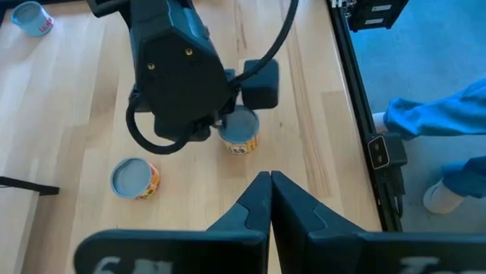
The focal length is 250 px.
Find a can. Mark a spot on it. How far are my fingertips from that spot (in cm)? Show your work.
Where the fingertips would meet: pixel (267, 182), depth ~ 11.0 cm
Can: pixel (135, 177), depth ~ 37.7 cm
Forward = object depth - fingertip depth = 37.7 - 11.0 = 26.7 cm
Right of the fingertips ~ -17.9 cm
Down from the fingertips ~ 4.0 cm
Distance = sqrt(forward**2 + right**2 + down**2) = sqrt(26.7**2 + (-17.9)**2 + 4.0**2) = 32.4 cm
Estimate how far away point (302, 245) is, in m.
0.062
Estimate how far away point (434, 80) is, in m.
1.300
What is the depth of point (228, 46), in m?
0.483
